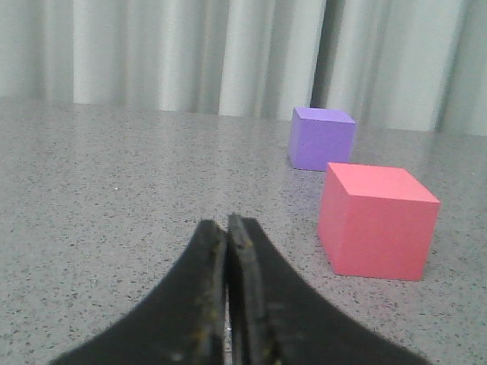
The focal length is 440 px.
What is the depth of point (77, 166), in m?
0.446
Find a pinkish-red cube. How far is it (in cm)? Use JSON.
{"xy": [379, 213], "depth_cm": 28.8}
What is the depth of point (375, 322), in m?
0.259
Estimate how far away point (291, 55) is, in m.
0.698
